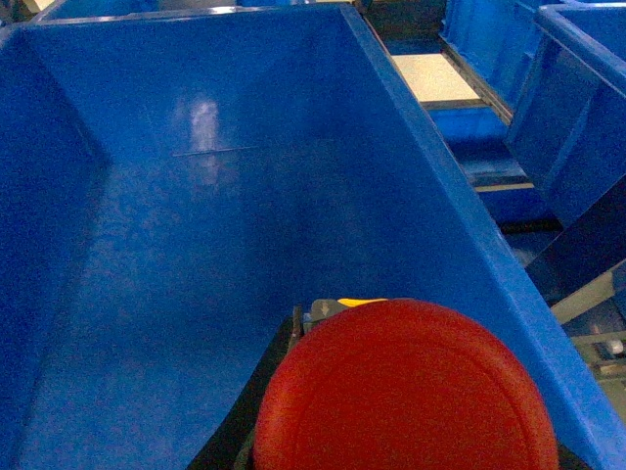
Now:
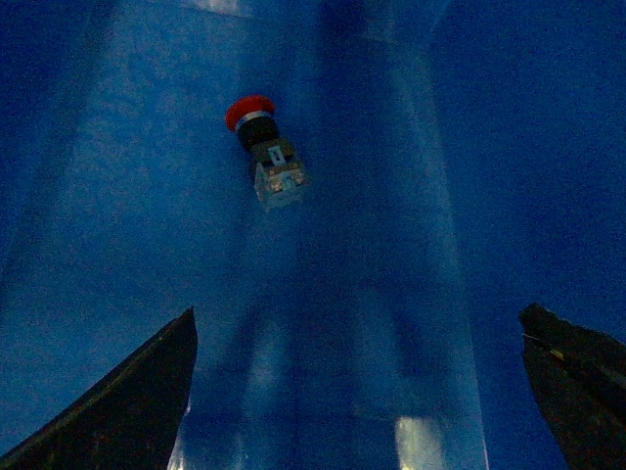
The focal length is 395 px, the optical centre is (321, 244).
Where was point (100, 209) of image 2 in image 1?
[106, 296]
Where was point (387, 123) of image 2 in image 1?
[306, 195]
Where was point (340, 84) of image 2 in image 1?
[268, 179]
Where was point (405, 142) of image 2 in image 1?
[320, 204]
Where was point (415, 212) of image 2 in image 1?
[334, 248]
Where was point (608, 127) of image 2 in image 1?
[392, 150]
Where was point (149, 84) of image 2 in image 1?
[133, 211]
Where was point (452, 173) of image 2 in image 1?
[356, 215]
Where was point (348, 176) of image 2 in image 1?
[281, 236]
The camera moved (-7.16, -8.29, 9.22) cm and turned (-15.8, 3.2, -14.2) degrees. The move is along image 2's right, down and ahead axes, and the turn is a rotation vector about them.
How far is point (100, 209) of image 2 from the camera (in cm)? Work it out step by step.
In image 1: (106, 296)
Lens distortion: small
With the camera's turn undone = (106, 296) rotated by (15.8, -3.2, 14.2) degrees = (79, 127)
Disparity in y = 127 − 209 = -82 px
Pixels from centre = 127 − 244 = -117 px
Depth = (focal length × move down − pixels from centre × move ahead) ÷ disparity = (395 × (-8.29) − (-117) × 9.22) ÷ (-82) = (-3274.55 − (-1078.74)) ÷ (-82) = -2195.81 ÷ (-82) = 26.8 cm
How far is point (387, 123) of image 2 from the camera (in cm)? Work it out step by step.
In image 1: (306, 195)
Lens distortion: small
With the camera's turn undone = (306, 195) rotated by (15.8, -3.2, 14.2) degrees = (310, 73)
Disparity in x = 310 − 387 = -77 px
Pixels from centre = 310 − 321 = -11 px
Depth = (focal length × move right − pixels from centre × move ahead) ÷ disparity = (395 × (-7.16) − (-11) × 9.22) ÷ (-77) = (-2828.2 − (-101.42)) ÷ (-77) = -2726.78 ÷ (-77) = 35.4 cm
